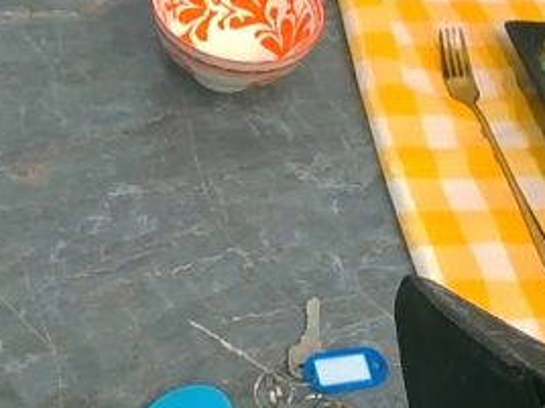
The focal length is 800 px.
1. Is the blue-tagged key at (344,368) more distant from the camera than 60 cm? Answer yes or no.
No
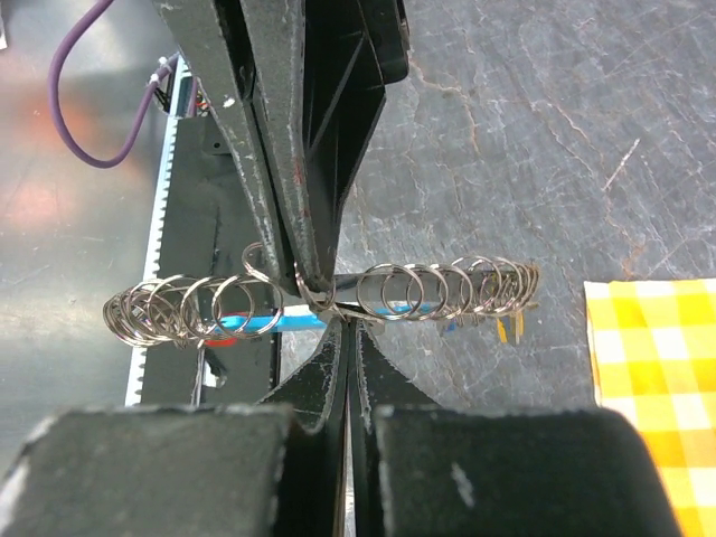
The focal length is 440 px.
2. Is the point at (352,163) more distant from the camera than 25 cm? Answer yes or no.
No
